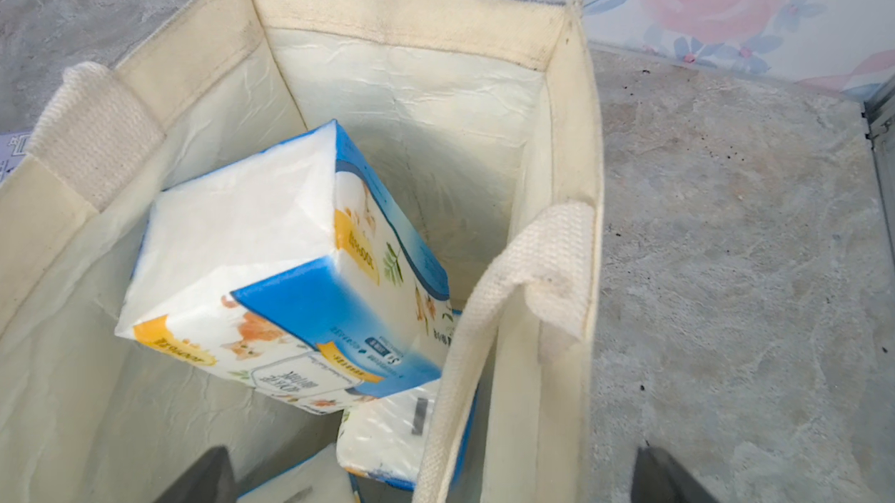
how far is the handle at column 537, row 255 off the gripper centerline, left or right? No need to be exact.
Answer:
My estimate is 3 cm to the right.
How far forward, along the gripper's axis, is the handle at column 537, row 255 from the tips of the jaws? No need to be exact.
Answer:
6 cm along the approach axis.
